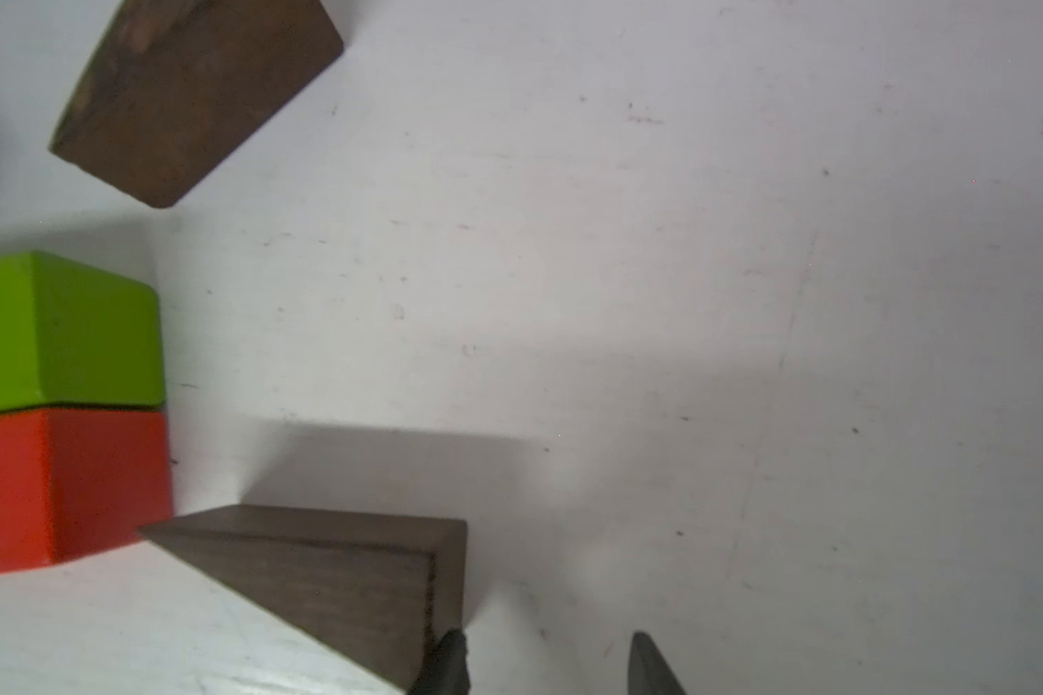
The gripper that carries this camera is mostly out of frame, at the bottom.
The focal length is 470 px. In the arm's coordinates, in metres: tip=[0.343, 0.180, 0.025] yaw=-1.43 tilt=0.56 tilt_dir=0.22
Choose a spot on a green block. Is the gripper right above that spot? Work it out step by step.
Green block: at (26, 330)
Going straight down, the gripper lands at: (541, 623)
Error right in the picture: about -0.102 m
Error up in the picture: about 0.062 m
Picture right, in the arm's axes = (cos(yaw), sin(yaw)) = (cos(-1.43), sin(-1.43)) = (0.140, -0.990)
Picture up, in the arm's axes = (-sin(yaw), cos(yaw)) = (0.990, 0.140)
Move = error right * picture right + error up * picture up = -0.102 * (0.140, -0.990) + 0.062 * (0.990, 0.140) = (0.047, 0.110) m
Target = tip + move = (0.343, 0.180) + (0.047, 0.110) = (0.390, 0.290) m
Length of the move = sqrt(0.047^2 + 0.110^2) = 0.120 m
Lined up (within 0.02 m)? 0.120 >= 0.02, so no
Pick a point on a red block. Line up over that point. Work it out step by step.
Red block: at (26, 489)
Going straight down, the gripper lands at: (541, 623)
Error right in the picture: about -0.100 m
Error up in the picture: about 0.032 m
Picture right, in the arm's axes = (cos(yaw), sin(yaw)) = (cos(-1.43), sin(-1.43)) = (0.140, -0.990)
Picture up, in the arm's axes = (-sin(yaw), cos(yaw)) = (0.990, 0.140)
Move = error right * picture right + error up * picture up = -0.100 * (0.140, -0.990) + 0.032 * (0.990, 0.140) = (0.018, 0.103) m
Target = tip + move = (0.343, 0.180) + (0.018, 0.103) = (0.361, 0.283) m
Length of the move = sqrt(0.018^2 + 0.103^2) = 0.105 m
Lined up to begin with (within 0.02 m)? 0.105 >= 0.02, so no
